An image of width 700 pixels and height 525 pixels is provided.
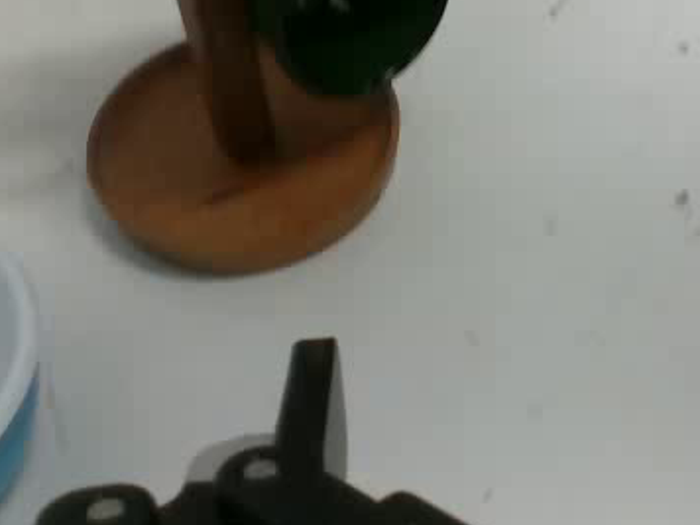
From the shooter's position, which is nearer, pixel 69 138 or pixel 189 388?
pixel 189 388

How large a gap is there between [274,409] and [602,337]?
0.452 ft

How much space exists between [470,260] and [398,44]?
104 millimetres

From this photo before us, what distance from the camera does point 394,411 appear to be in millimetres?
477

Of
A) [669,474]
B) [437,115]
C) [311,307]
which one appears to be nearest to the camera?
[669,474]

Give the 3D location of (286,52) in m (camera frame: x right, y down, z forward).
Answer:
(-0.027, -0.088, 0.494)

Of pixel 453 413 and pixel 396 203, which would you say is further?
pixel 396 203

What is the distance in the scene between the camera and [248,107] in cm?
52.8

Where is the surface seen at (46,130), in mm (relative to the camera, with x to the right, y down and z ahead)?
(-149, -65, 593)

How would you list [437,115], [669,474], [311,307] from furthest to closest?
[437,115] → [311,307] → [669,474]

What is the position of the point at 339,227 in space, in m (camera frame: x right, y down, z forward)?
(-0.005, -0.016, 0.525)

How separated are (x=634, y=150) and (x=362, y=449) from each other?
0.646 ft

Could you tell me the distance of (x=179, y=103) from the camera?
0.578 metres

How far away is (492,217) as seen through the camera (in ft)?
1.748

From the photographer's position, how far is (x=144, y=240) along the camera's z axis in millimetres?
523

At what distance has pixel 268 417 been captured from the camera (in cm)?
48.0

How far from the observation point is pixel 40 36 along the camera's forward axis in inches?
25.07

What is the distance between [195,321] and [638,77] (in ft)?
0.810

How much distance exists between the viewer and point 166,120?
1.875ft

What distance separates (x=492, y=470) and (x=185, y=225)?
0.176 m

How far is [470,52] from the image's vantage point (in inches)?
23.64

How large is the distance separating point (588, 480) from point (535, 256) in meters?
0.108

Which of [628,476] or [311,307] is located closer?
[628,476]
